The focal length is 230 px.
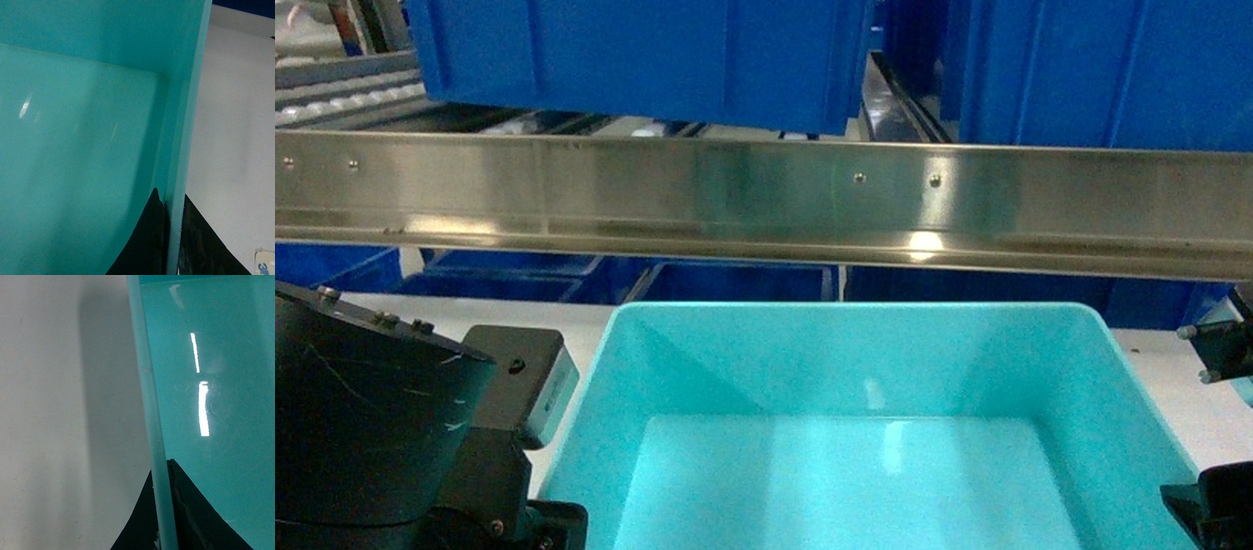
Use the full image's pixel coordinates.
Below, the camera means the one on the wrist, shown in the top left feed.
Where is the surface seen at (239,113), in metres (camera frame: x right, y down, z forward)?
(0.098, -0.023, 0.218)

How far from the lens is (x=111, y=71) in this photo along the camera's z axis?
0.220m

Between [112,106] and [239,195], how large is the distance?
132mm

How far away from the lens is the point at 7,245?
0.169m

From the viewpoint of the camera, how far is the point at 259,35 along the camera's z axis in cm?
26.3

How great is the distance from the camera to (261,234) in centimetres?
17.1

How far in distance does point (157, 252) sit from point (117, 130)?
0.139m

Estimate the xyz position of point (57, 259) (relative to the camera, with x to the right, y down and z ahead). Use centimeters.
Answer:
(-5.7, 8.7, 16.4)

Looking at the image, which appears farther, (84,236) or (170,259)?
(84,236)

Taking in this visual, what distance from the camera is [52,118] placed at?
20.2cm

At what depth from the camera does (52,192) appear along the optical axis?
0.180m

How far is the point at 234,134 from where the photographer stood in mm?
208

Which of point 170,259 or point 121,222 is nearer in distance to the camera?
point 170,259

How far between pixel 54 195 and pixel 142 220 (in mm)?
122

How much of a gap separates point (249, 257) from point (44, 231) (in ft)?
0.499

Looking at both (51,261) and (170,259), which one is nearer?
(170,259)

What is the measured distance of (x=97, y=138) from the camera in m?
0.196
